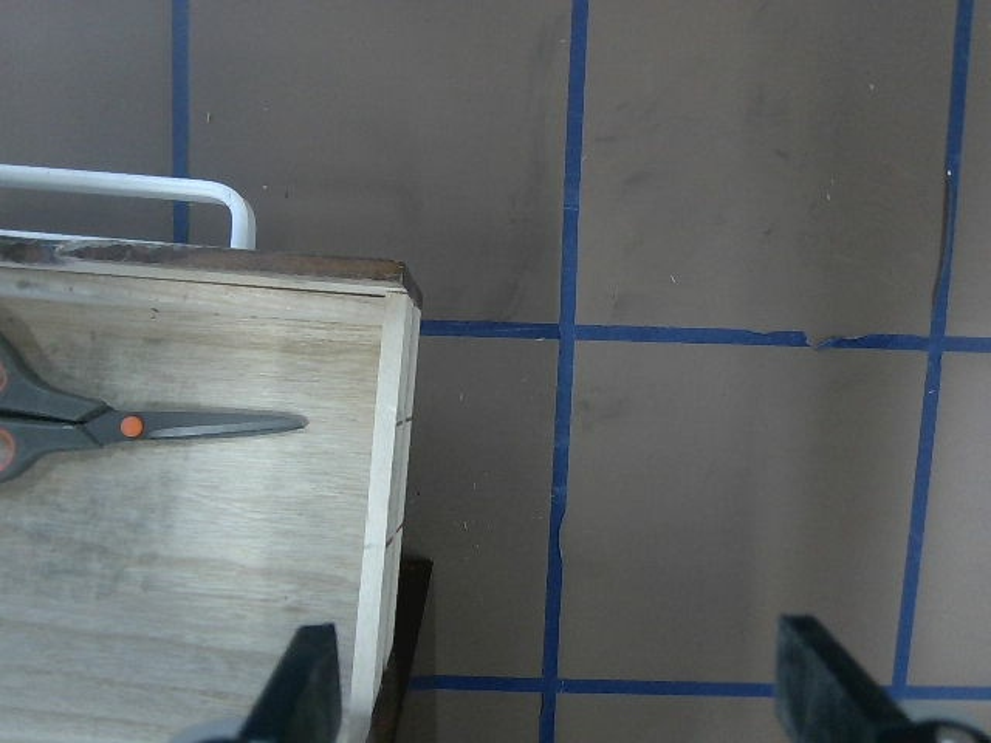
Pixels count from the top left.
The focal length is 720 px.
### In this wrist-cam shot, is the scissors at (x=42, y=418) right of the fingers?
No.

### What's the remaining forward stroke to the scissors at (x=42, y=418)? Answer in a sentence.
Along where the gripper points, the separation between its tips and the scissors at (x=42, y=418) is 0.181 m.

